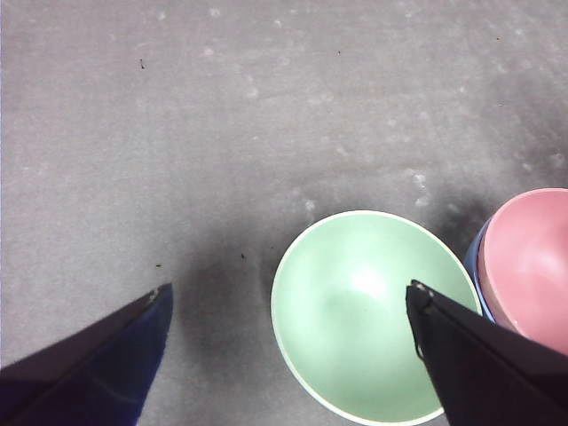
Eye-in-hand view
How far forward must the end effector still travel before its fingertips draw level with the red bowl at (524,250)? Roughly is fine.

22cm

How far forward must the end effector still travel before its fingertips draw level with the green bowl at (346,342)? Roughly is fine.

16cm

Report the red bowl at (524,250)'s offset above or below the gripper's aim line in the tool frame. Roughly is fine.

9cm down

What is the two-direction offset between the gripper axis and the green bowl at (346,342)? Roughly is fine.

5cm right / 14cm down

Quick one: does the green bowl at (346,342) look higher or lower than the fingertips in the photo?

lower

